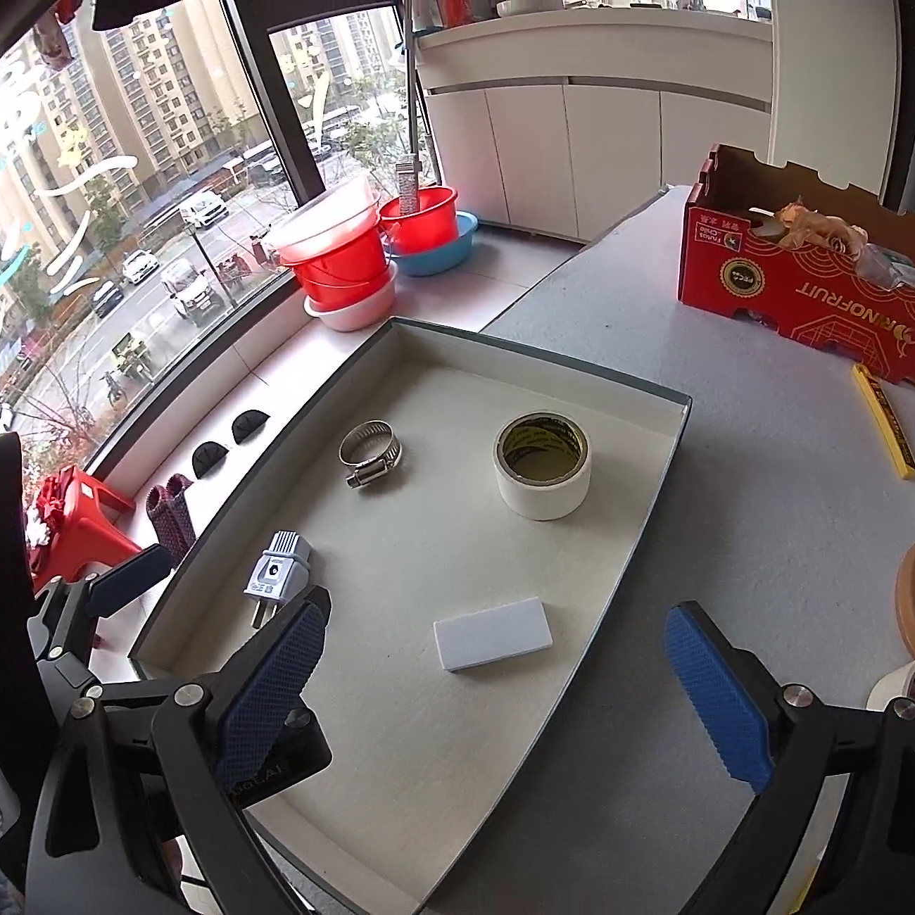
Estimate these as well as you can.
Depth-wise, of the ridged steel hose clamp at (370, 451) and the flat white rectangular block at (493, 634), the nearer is the flat white rectangular block.
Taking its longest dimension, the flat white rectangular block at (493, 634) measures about 5 centimeters.
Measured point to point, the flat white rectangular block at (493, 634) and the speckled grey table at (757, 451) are 18 centimeters apart.
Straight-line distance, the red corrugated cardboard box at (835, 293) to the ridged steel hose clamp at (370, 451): 33 centimeters.
